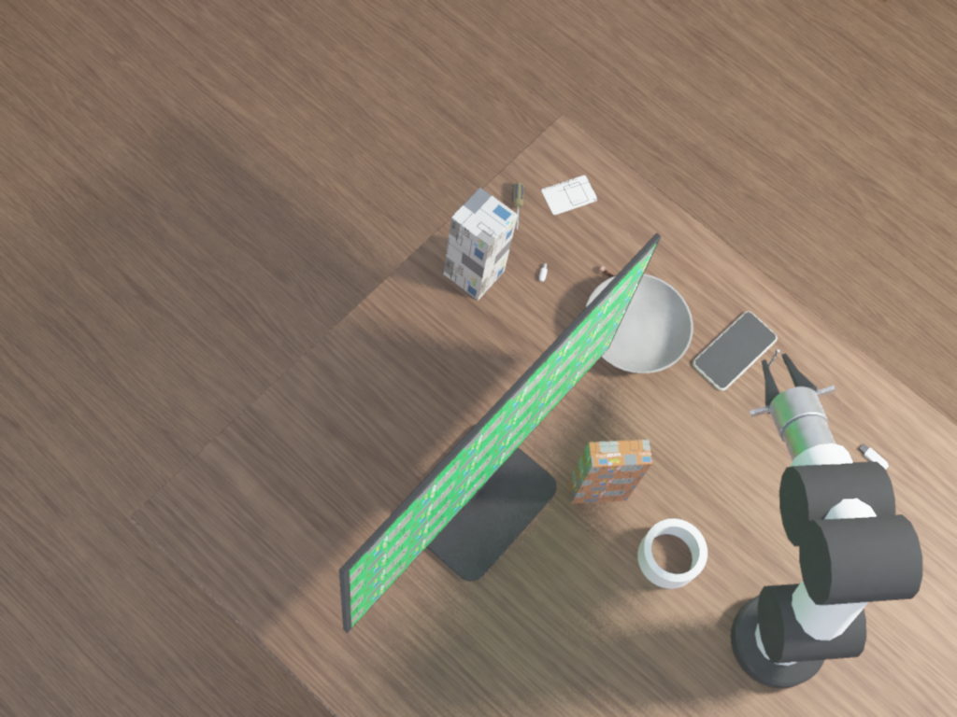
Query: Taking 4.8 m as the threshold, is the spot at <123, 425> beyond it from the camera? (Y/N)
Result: N
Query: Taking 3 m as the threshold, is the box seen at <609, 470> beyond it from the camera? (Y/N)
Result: N
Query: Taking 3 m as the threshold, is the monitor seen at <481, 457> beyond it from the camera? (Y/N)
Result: N
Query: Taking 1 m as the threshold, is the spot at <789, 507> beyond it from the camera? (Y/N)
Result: Y
